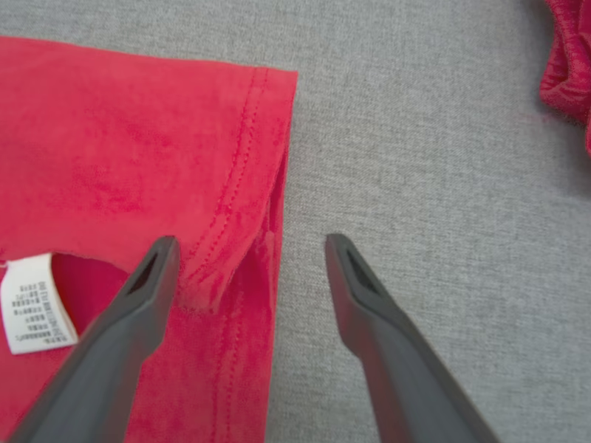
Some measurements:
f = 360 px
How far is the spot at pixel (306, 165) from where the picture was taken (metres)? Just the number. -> 0.154
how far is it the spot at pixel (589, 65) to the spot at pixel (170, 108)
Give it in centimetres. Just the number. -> 17.5
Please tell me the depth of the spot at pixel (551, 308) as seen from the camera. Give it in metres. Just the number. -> 0.161
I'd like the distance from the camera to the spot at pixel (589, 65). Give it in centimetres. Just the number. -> 16.8
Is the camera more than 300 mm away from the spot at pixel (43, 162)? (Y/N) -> N
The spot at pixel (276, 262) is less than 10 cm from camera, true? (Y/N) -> N
